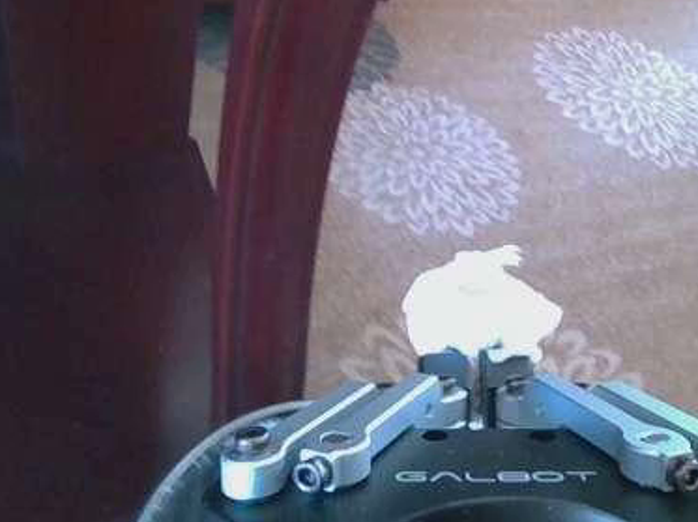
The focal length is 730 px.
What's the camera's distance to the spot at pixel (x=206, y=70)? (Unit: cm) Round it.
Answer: 114 cm
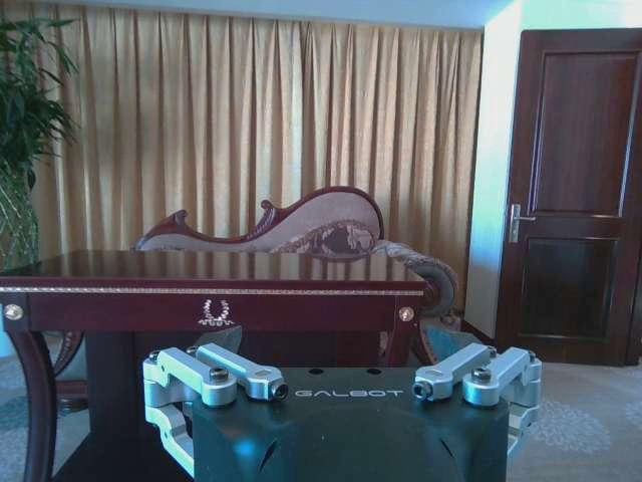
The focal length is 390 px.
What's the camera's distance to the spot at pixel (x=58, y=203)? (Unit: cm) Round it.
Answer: 302 cm
